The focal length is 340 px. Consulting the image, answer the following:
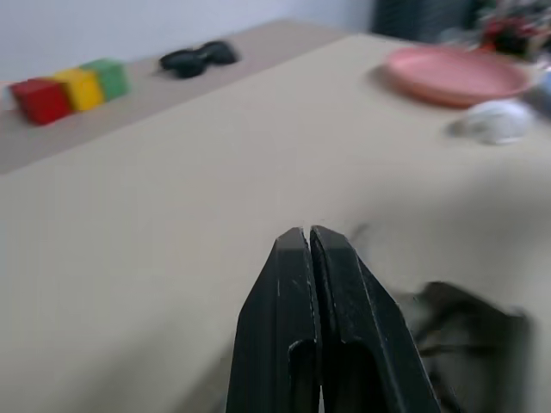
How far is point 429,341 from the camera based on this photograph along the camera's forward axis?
188 mm

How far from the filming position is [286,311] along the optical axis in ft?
0.206

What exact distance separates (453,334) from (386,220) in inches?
4.18

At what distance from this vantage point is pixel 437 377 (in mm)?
174

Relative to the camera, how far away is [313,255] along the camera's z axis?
0.265ft

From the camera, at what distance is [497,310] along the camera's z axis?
18.5 cm

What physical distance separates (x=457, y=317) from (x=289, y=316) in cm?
17.0

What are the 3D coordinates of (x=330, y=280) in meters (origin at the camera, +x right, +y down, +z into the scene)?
(0.011, 0.015, 0.069)

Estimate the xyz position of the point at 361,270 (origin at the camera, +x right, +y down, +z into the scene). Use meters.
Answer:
(0.018, 0.013, 0.072)

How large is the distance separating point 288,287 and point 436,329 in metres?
0.161

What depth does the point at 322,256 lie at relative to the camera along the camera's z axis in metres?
0.076

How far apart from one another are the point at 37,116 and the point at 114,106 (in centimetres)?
9.3

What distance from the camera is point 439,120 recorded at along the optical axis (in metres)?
0.419

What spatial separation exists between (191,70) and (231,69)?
6.8cm

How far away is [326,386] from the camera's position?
0.064 m

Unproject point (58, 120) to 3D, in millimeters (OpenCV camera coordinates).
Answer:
(-281, -113, 429)

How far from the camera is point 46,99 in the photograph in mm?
415
